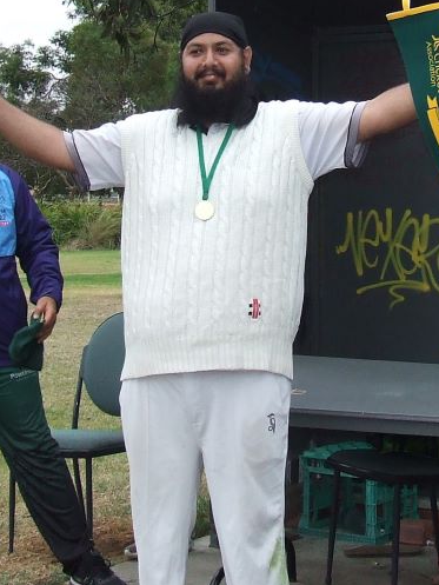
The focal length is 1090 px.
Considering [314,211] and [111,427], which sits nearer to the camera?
[314,211]

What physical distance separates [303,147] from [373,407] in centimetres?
93

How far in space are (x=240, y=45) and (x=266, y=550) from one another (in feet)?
4.82

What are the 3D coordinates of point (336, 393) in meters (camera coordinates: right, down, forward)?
(0.41, 0.36, 3.83)

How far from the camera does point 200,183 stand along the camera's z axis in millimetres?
3087

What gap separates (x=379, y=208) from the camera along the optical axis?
581 cm

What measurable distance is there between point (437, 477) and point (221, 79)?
1.73m

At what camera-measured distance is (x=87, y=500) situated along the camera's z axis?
4.68m

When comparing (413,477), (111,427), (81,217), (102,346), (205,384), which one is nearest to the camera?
(205,384)

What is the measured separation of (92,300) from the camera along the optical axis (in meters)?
17.1

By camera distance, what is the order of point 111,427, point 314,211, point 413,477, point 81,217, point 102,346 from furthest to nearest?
point 81,217 → point 111,427 → point 314,211 → point 102,346 → point 413,477

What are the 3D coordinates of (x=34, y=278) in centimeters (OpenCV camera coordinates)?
(-71, -5, 421)

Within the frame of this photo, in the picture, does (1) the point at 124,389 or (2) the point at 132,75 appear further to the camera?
(2) the point at 132,75

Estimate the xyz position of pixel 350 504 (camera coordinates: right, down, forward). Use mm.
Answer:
(589, 955, 4908)

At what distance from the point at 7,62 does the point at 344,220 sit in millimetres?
39321

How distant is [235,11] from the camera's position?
495 centimetres

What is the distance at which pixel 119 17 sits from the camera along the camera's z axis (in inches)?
290

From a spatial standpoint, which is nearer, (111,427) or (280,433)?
(280,433)

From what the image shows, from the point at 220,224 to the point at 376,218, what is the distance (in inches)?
114

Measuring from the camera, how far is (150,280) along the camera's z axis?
3125 mm

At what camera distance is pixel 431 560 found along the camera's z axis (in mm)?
4700

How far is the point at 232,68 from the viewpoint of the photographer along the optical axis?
318 centimetres

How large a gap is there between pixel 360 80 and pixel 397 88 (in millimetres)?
2815
